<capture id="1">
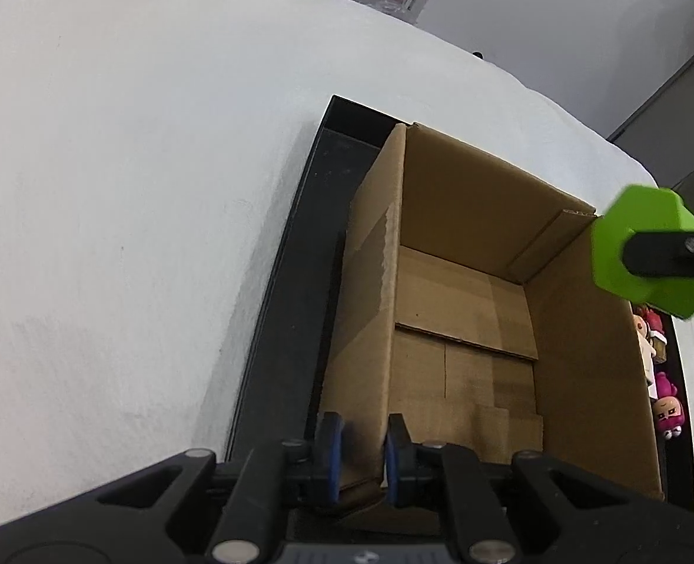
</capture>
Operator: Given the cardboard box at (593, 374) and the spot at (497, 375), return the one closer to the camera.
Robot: the cardboard box at (593, 374)
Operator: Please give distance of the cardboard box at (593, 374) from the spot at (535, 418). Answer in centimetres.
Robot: roughly 4.9 cm
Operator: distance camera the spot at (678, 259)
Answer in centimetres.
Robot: roughly 12.0 cm
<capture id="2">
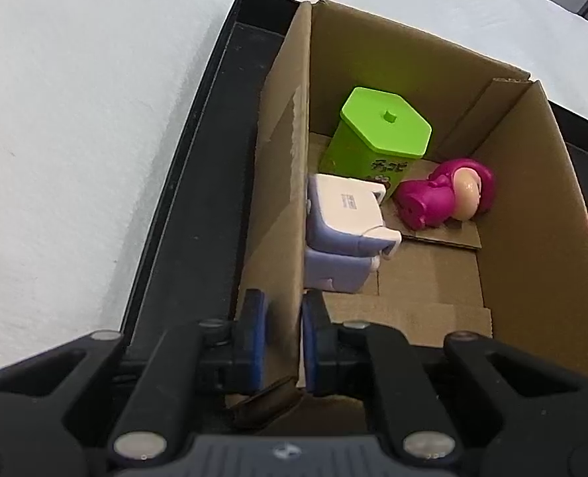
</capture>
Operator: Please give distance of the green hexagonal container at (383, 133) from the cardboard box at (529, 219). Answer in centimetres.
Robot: roughly 9.7 cm
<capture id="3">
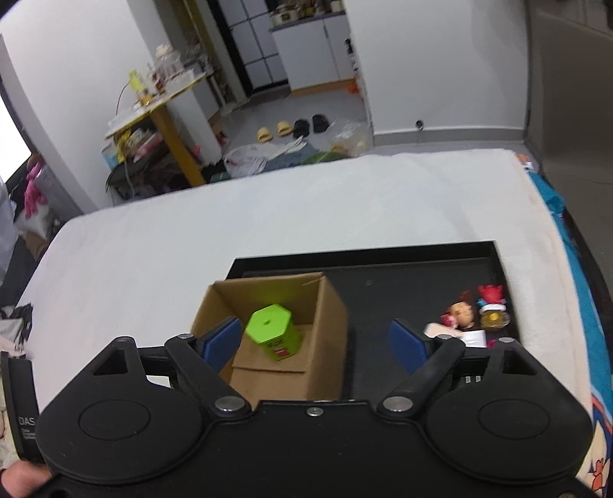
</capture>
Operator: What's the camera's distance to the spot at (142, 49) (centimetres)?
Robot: roughly 108.9 cm
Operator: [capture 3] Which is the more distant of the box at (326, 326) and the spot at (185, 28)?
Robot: the spot at (185, 28)
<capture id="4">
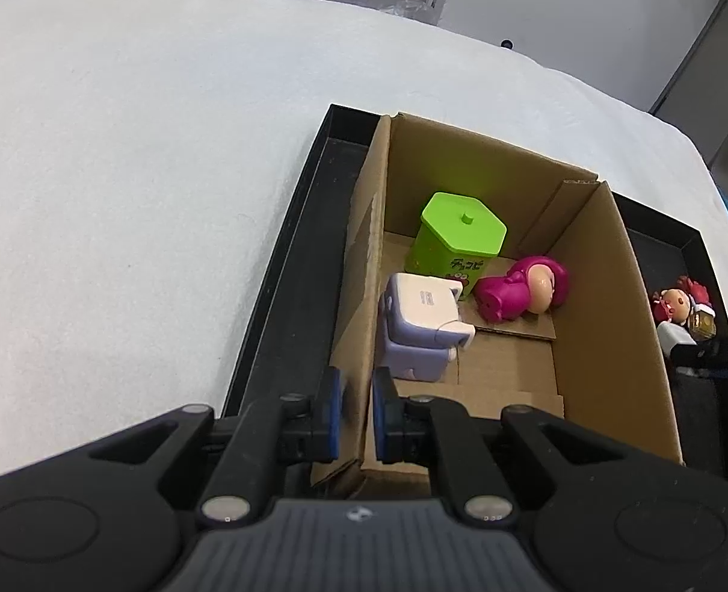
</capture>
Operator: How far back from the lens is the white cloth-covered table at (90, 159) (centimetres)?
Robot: roughly 30.4 cm
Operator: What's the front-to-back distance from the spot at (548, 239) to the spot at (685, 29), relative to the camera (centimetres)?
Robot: roughly 73.3 cm
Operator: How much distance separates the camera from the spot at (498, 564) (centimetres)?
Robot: roughly 4.9 cm
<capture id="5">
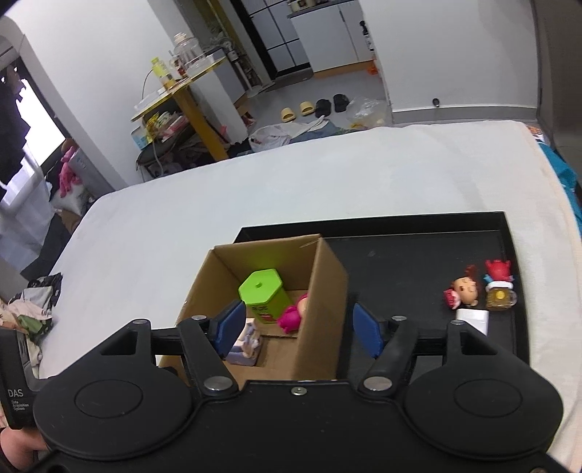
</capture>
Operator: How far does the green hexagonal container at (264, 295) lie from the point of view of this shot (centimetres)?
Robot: roughly 30.4 cm
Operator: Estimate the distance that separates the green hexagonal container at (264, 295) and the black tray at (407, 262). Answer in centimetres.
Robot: roughly 18.1 cm
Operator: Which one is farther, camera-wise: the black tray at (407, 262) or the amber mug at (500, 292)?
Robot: the black tray
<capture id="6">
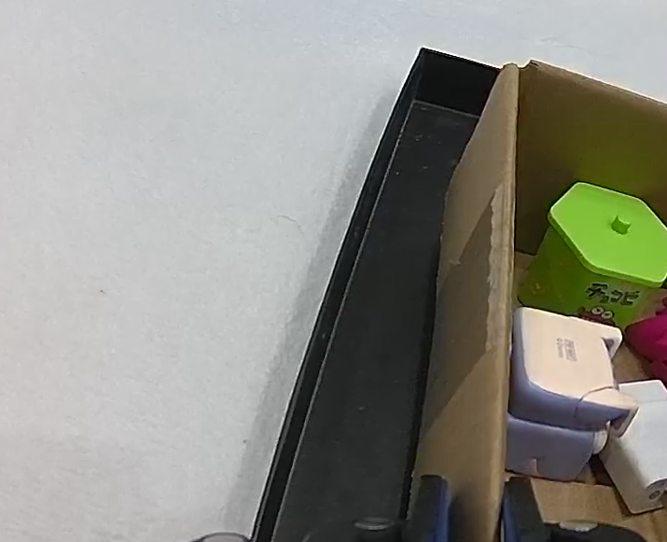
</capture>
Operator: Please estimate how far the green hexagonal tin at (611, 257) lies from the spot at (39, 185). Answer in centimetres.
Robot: roughly 25.3 cm
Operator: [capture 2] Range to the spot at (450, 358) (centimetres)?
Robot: roughly 9.3 cm
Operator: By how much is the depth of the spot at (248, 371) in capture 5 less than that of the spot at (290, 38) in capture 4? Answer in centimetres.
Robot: 15.8 cm
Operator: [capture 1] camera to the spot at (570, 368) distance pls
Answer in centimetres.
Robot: roughly 24.5 cm
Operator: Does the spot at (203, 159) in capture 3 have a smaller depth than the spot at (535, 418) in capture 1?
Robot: no
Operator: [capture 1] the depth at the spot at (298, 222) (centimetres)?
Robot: roughly 29.7 cm
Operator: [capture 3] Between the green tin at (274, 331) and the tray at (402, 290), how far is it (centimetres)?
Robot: roughly 17.7 cm
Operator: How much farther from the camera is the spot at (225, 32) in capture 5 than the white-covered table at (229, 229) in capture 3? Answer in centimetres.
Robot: 167.4 cm
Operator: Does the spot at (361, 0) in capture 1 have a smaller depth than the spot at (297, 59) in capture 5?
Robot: yes
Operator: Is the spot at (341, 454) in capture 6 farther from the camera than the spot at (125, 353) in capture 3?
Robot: yes
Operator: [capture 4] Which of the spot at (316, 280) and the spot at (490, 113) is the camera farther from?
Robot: the spot at (490, 113)
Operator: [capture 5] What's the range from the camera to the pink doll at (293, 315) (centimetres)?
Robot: roughly 29.5 cm
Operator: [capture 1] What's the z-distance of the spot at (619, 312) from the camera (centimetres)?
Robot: roughly 22.0 cm
